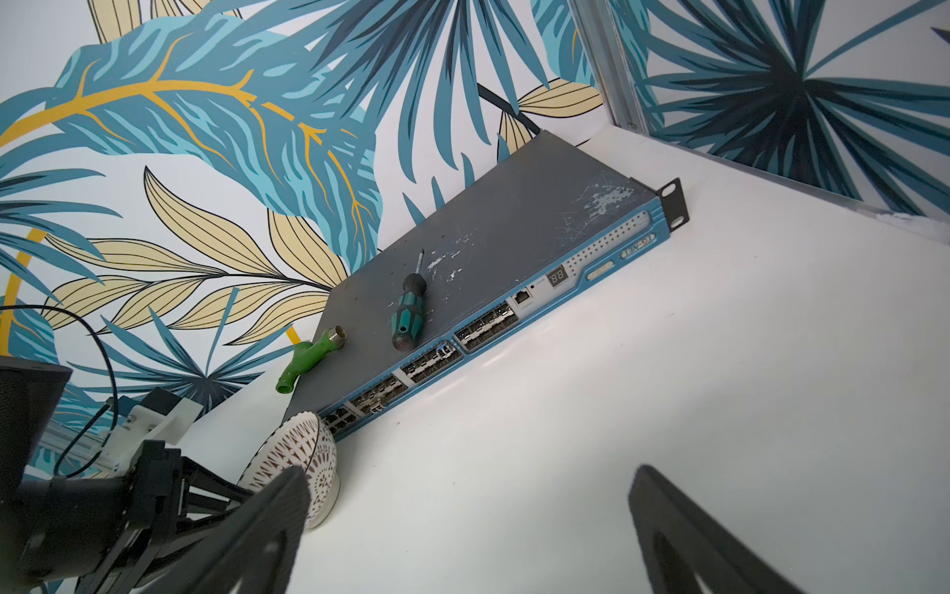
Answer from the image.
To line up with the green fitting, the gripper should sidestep left.
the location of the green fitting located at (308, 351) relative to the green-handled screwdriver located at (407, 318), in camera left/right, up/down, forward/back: 143 mm to the left, 46 mm down and 100 mm forward
